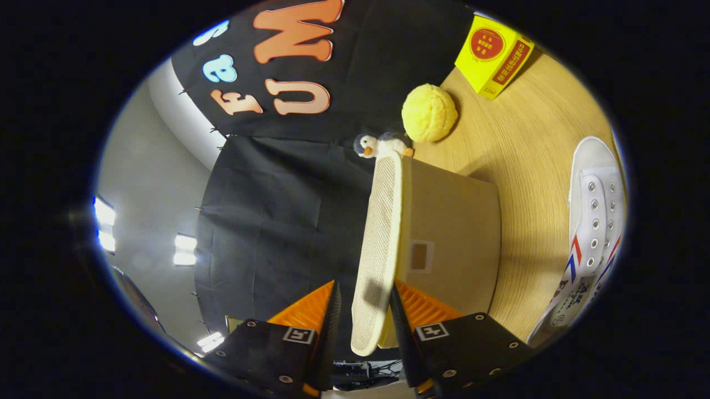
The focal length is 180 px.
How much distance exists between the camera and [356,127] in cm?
95.5

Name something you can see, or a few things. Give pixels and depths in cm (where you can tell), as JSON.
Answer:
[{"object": "small penguin toy", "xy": [378, 146], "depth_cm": 63.6}, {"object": "beige storage box", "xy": [455, 232], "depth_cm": 18.1}, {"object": "yellow plush ball", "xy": [429, 113], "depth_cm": 34.0}, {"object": "white canvas shoe", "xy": [595, 221]}, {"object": "yellow carton", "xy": [495, 53]}, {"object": "wooden table", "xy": [528, 126]}]

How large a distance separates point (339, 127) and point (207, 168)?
261.9 cm

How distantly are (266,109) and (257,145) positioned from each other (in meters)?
0.428

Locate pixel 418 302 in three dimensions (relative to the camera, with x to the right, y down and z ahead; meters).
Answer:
(0.040, 0.075, 0.093)

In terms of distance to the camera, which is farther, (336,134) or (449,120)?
(336,134)

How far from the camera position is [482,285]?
170 millimetres

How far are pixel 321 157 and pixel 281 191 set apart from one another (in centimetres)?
35.9

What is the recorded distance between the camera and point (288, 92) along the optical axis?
2.263 feet

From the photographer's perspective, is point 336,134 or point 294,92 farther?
point 336,134

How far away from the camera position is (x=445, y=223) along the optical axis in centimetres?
18.0

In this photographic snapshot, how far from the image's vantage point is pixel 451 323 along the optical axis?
61mm

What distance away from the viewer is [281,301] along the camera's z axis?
874 mm

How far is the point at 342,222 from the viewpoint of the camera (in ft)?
3.555

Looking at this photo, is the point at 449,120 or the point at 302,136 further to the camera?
the point at 302,136

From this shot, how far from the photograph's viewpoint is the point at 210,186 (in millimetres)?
1063

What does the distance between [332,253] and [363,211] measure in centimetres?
34.5

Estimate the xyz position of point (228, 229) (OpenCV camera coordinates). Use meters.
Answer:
(-0.830, 0.215, 0.980)
